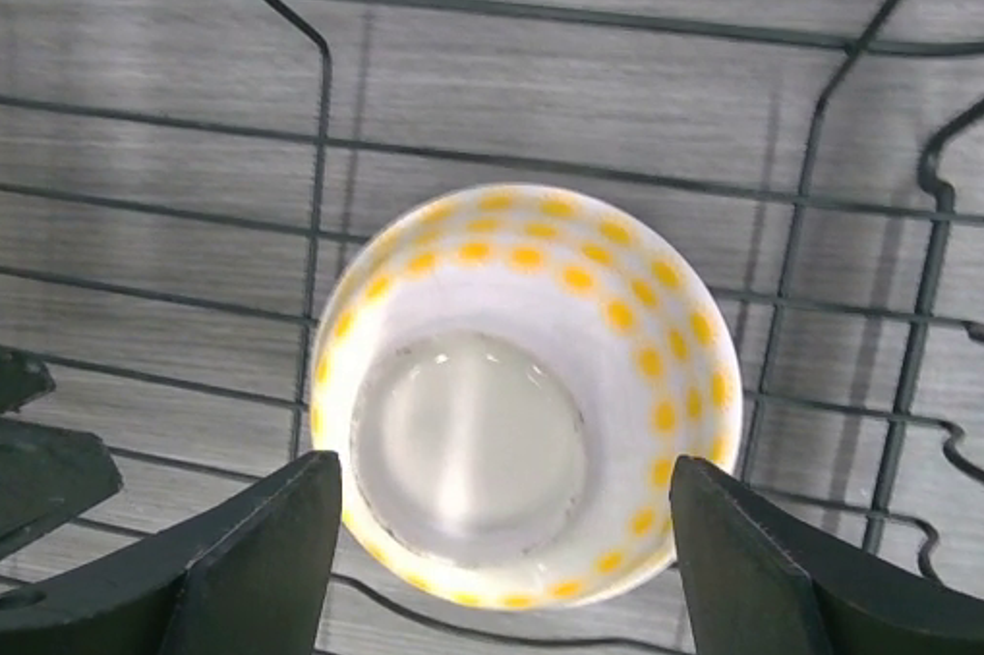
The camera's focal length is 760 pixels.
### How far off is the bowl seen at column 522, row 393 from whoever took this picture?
15.9 cm

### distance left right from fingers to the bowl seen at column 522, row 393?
0.4 cm to the right

